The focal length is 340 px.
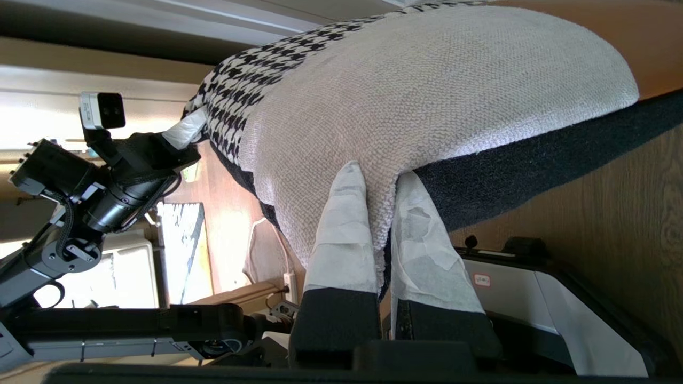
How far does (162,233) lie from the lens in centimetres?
341.8

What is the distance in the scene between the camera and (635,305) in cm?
64.3

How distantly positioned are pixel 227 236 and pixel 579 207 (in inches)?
75.98

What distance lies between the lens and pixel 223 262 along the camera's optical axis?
7.410 feet

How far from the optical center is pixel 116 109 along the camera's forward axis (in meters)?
0.431

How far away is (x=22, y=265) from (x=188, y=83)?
0.403 meters

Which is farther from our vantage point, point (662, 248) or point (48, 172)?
point (662, 248)

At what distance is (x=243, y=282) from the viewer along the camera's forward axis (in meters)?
2.032

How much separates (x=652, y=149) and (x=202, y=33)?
883mm

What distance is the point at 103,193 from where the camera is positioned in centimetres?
41.6

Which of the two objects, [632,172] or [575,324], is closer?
[575,324]

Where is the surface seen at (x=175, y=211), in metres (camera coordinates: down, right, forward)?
(0.172, -1.459, 2.998)

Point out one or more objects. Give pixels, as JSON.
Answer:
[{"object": "cushion", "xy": [428, 90]}]

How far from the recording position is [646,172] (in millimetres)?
626

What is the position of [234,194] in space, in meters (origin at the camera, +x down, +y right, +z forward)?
(0.015, -0.644, 2.051)

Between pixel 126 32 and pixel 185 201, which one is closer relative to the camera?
pixel 126 32

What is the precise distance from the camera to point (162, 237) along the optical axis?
3431 millimetres

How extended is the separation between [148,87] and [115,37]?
0.113m
